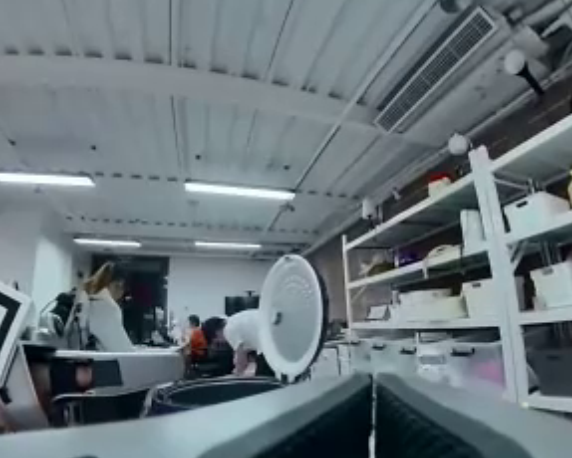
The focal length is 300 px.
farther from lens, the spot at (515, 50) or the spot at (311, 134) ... The spot at (311, 134)
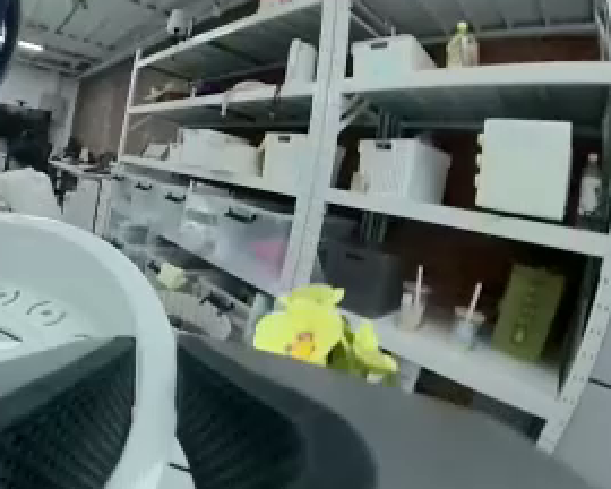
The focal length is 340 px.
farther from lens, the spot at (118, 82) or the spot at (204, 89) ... The spot at (118, 82)
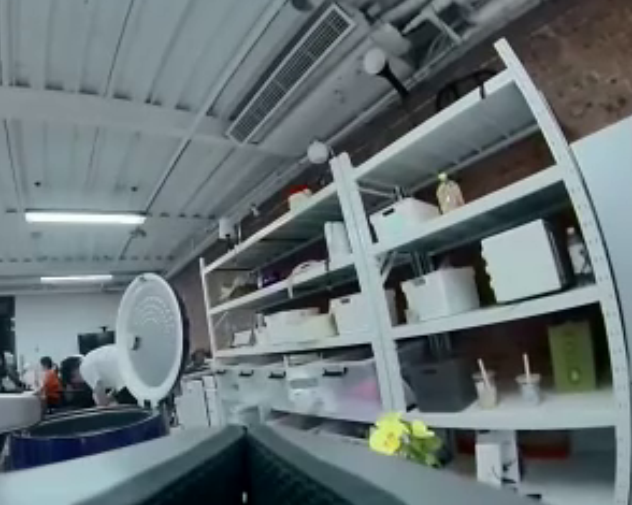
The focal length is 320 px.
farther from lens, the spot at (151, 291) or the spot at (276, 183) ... The spot at (276, 183)
